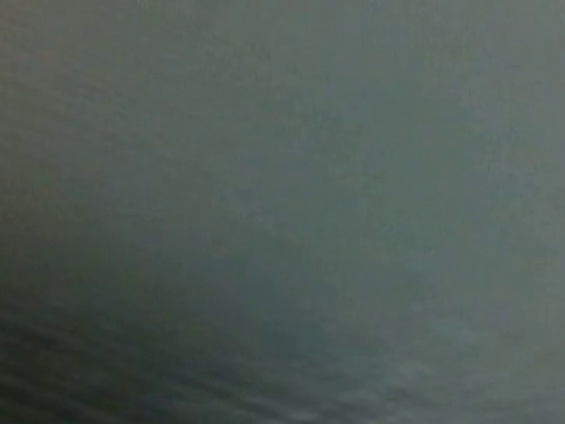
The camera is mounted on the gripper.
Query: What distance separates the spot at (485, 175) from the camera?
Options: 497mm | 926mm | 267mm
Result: 267mm
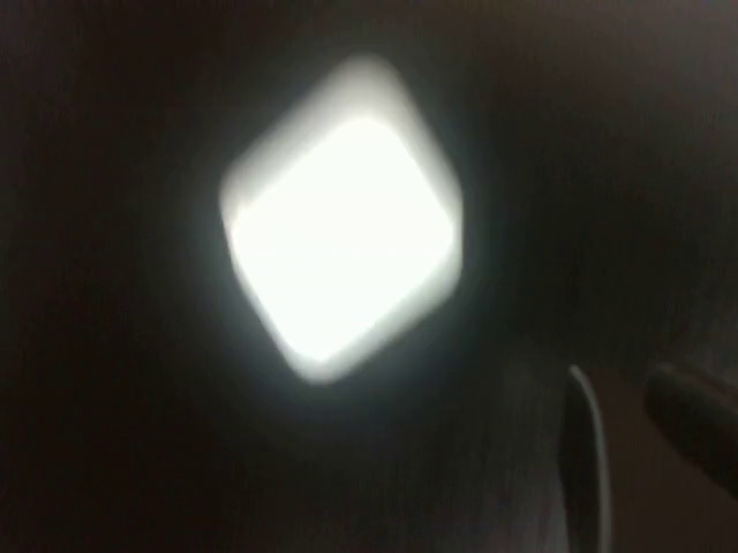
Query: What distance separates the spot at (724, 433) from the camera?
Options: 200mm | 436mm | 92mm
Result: 92mm
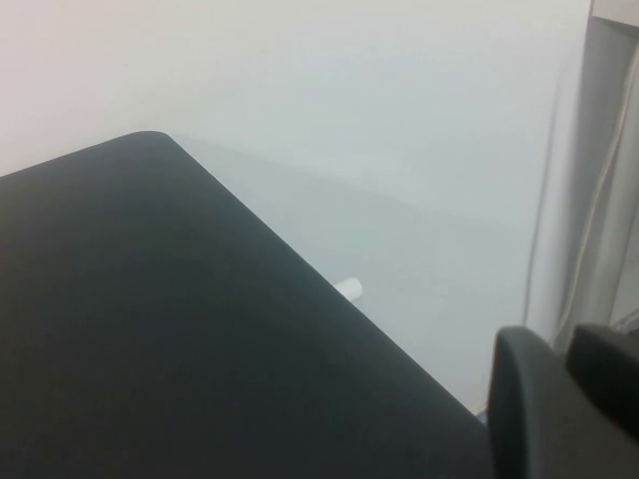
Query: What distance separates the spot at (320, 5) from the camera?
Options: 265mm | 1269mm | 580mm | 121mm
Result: 580mm
